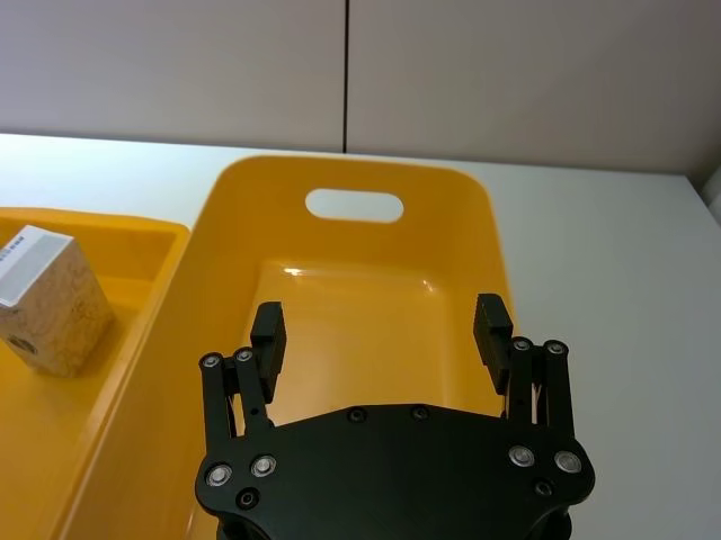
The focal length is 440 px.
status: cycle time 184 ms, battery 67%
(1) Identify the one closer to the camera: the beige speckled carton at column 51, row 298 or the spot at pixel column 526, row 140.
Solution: beige speckled carton at column 51, row 298
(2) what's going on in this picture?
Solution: a black gripper points into an empty orange bin, with a second orange bin to the left holding a tan, patterned box.
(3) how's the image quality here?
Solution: a bit soft and grainy
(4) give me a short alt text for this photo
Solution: a black two-fingered gripper held open over an orange plastic bin on a white table.
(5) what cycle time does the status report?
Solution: 184 ms
